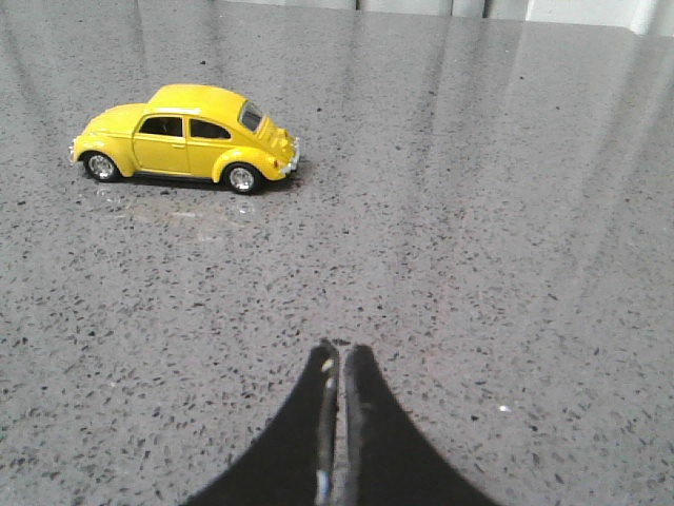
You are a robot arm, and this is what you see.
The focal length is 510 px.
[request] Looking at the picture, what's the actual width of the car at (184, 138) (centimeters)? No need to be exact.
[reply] That'd be about 5 cm.
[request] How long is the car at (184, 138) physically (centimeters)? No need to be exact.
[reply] Estimated 11 cm.
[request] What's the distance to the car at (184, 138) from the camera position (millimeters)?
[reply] The car at (184, 138) sits about 248 mm away.
